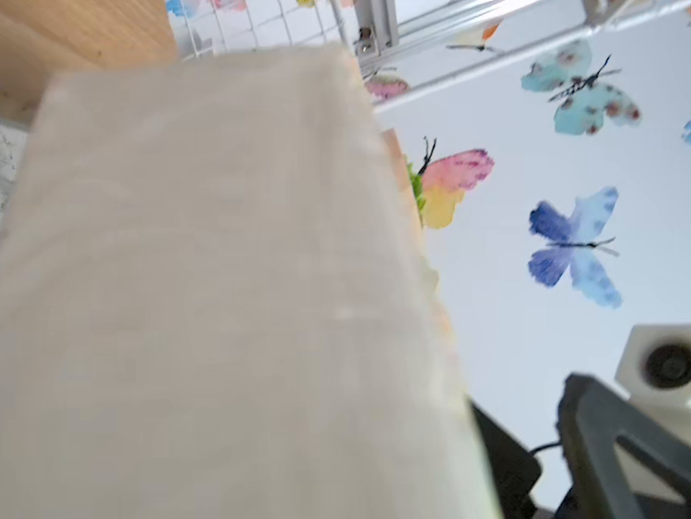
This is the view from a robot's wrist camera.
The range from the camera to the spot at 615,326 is 70.5 centimeters.
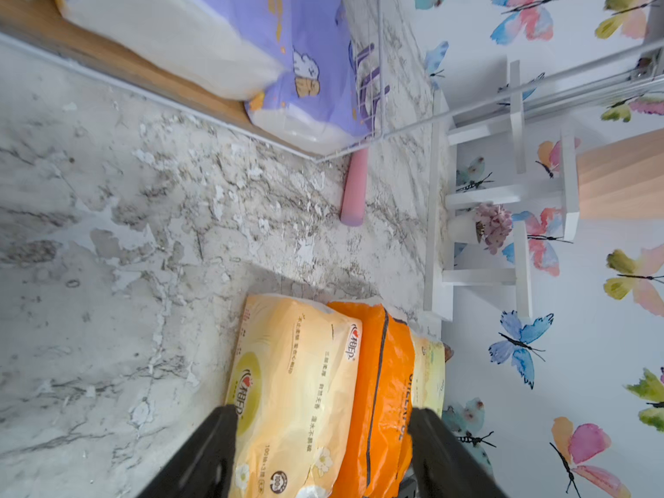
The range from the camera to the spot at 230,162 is 21.6 centimeters.
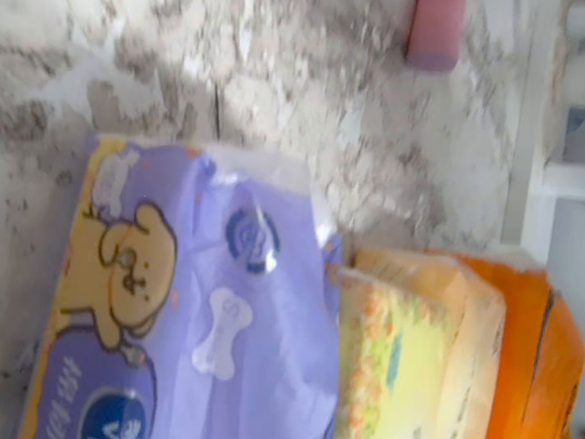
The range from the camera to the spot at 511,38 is 54.2 centimeters.
